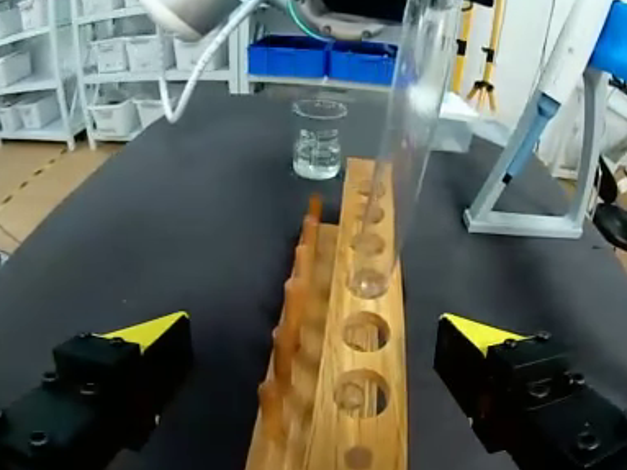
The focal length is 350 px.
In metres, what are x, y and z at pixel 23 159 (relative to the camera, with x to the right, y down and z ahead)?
(-2.307, -0.515, 1.979)

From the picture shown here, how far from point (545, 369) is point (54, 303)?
0.326 metres

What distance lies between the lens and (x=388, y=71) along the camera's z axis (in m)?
1.576

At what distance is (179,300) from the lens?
0.845ft

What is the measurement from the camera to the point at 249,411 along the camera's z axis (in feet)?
0.632

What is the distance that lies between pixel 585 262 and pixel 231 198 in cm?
40.9

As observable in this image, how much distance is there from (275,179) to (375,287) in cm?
27.9

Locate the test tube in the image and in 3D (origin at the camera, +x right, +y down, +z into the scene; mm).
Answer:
(418, 76), at (35, -52, 102)

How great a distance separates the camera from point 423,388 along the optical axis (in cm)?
20.8

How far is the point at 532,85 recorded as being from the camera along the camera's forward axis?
1980 mm

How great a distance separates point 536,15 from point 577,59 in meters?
2.394

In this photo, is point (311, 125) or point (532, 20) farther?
point (532, 20)

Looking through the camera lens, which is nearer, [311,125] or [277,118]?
[311,125]

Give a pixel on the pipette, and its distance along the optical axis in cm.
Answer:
(568, 43), 18.5 cm

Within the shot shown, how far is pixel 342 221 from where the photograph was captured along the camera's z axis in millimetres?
208

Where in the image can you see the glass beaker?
(320, 138)

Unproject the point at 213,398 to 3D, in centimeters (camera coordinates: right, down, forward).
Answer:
(-6.3, 10.6, 19.7)

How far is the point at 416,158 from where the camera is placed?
0.117 meters

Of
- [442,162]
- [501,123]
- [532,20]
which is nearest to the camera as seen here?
[442,162]

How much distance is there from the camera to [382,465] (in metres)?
0.098
